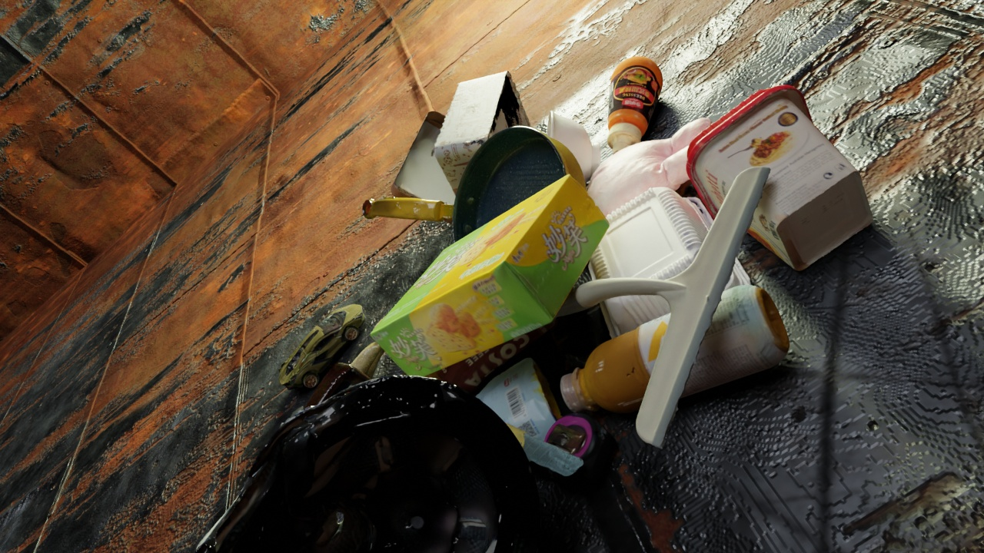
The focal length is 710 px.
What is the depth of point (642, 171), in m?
0.752
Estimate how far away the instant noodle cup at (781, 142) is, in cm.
61.2
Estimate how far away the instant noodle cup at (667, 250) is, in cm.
68.5
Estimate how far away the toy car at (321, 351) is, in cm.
101.9
